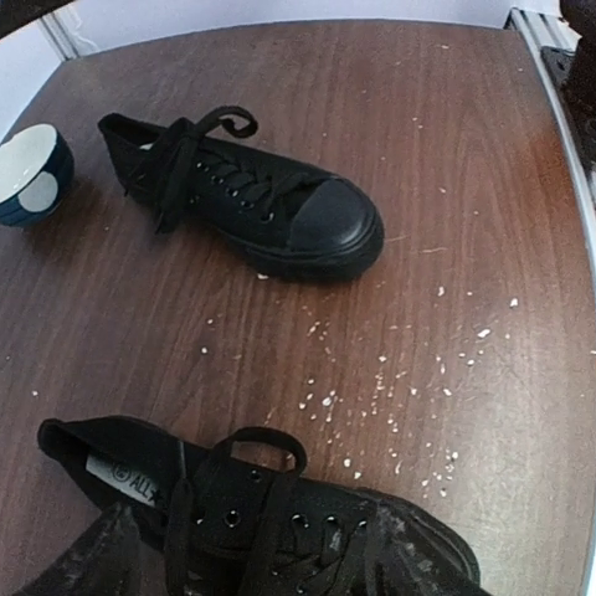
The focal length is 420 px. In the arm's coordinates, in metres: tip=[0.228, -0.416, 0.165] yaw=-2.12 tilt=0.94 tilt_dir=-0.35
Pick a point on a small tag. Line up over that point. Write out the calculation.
Small tag: pixel (128, 481)
Where the gripper would land: (308, 520)
Offset right in the picture ≈ -0.096 m
Offset up in the picture ≈ 0.019 m
Picture right, in the arm's axes = (cos(yaw), sin(yaw)) = (cos(-2.12), sin(-2.12)) = (-0.522, -0.853)
Picture up, in the arm's axes = (-sin(yaw), cos(yaw)) = (0.853, -0.522)
Move = offset right × picture right + offset up × picture up = -0.096 × (-0.522, -0.853) + 0.019 × (0.853, -0.522) = (0.066, 0.072) m
Goal = tip + move = (0.228, -0.416) + (0.066, 0.072) = (0.294, -0.344) m
Distance to move = √(0.066² + 0.072²) = 0.098 m
Lined up to begin with (within 0.02 m)? 0.098 ≥ 0.02, so no
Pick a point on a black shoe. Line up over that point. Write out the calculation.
Black shoe: pixel (299, 222)
Where the gripper would land: (308, 520)
Offset right in the picture ≈ 0.003 m
Offset up in the picture ≈ 0.174 m
Picture right, in the arm's axes = (cos(yaw), sin(yaw)) = (cos(-2.12), sin(-2.12)) = (-0.522, -0.853)
Picture up, in the arm's axes = (-sin(yaw), cos(yaw)) = (0.853, -0.522)
Move = offset right × picture right + offset up × picture up = 0.003 × (-0.522, -0.853) + 0.174 × (0.853, -0.522) = (0.147, -0.093) m
Goal = tip + move = (0.228, -0.416) + (0.147, -0.093) = (0.375, -0.509) m
Distance to move = √(0.147² + (-0.093)²) = 0.174 m
Lined up to begin with (within 0.02 m)? 0.174 ≥ 0.02, so no
